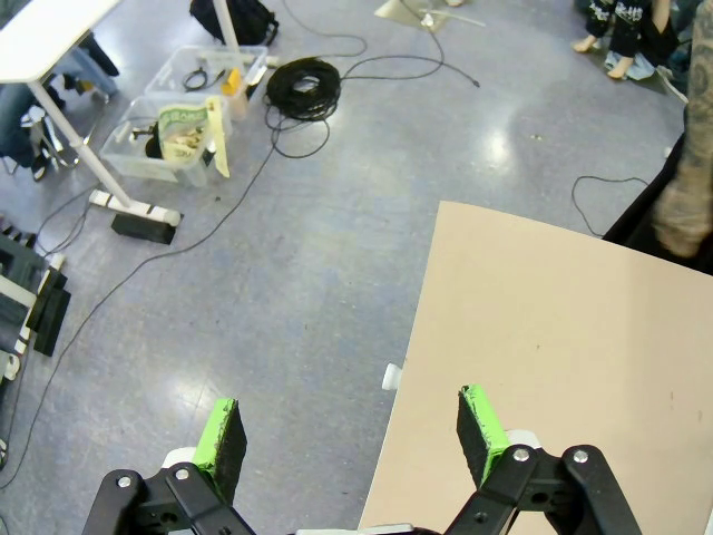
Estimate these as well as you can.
range to the point at (650, 70) (meters)	1.8
depth at the point at (206, 220) (meters)	1.6
depth reading for the point at (331, 235) (meters)	1.6
the point at (627, 136) depth value (meters)	1.7
lens-to-point at (80, 262) distance (meters)	1.6
